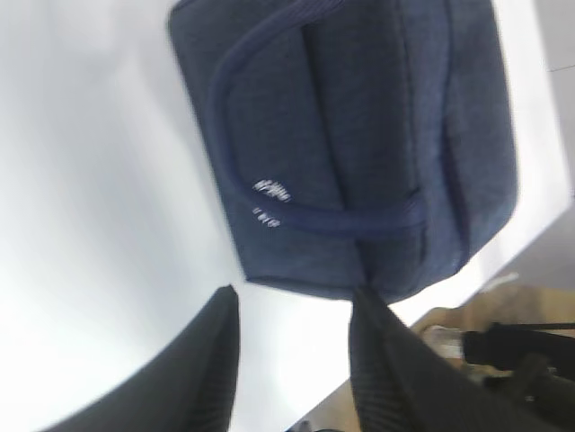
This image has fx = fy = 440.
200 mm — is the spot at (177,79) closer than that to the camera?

No

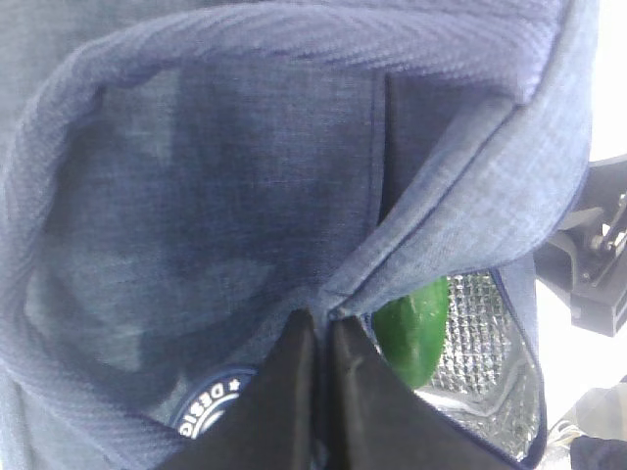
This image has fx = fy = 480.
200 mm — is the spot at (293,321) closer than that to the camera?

Yes

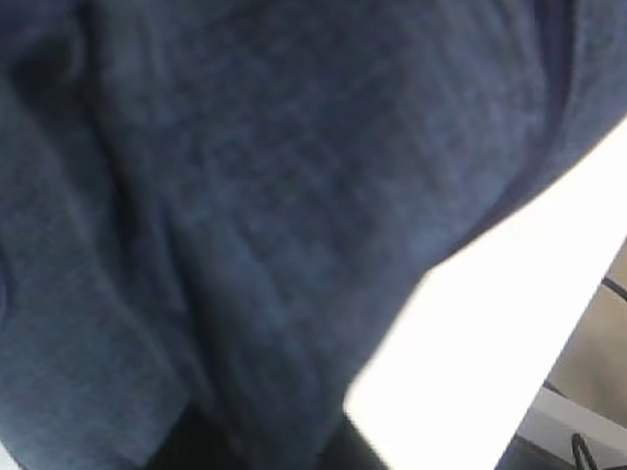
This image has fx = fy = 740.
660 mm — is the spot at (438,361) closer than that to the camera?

Yes

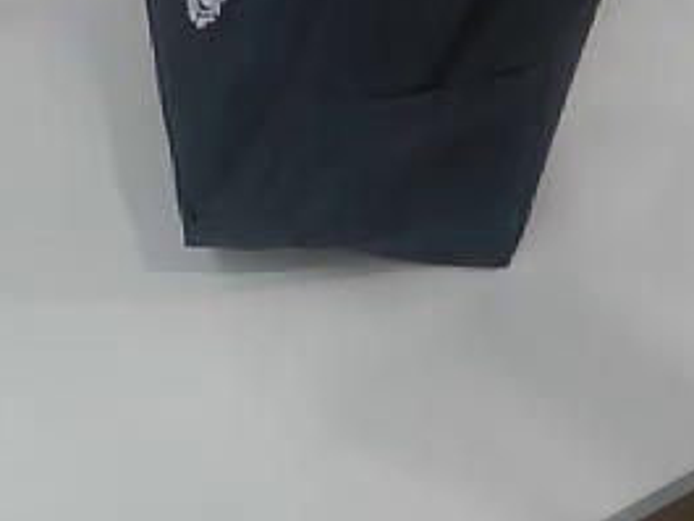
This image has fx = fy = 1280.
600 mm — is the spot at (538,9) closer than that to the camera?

Yes

